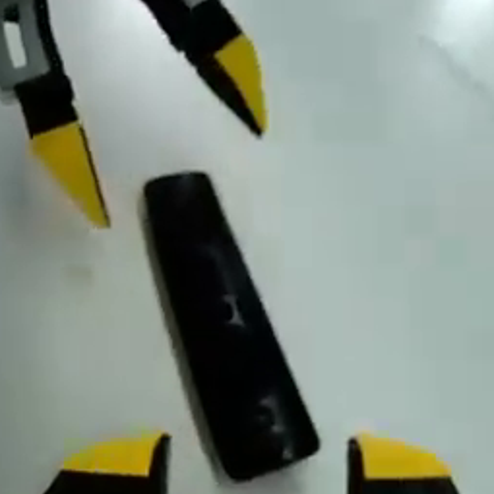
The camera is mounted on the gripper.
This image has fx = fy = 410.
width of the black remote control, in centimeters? 4.1
